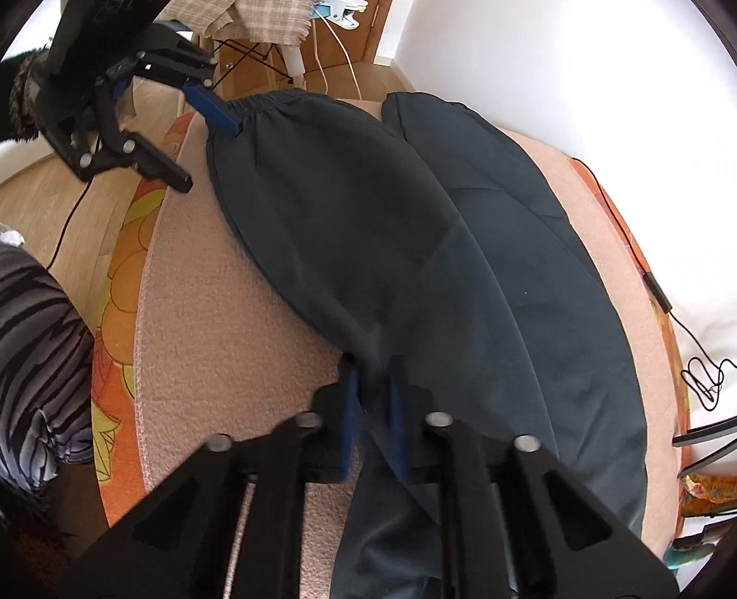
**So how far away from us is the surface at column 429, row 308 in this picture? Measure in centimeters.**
14.6 cm, roughly.

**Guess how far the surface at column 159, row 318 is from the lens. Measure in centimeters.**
I'd estimate 12.7 cm.

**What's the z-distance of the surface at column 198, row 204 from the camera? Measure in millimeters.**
Maybe 163 mm.

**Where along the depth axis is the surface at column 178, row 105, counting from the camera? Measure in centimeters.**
Maybe 70.4 cm.

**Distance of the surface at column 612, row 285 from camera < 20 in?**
yes

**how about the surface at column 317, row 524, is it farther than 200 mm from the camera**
no

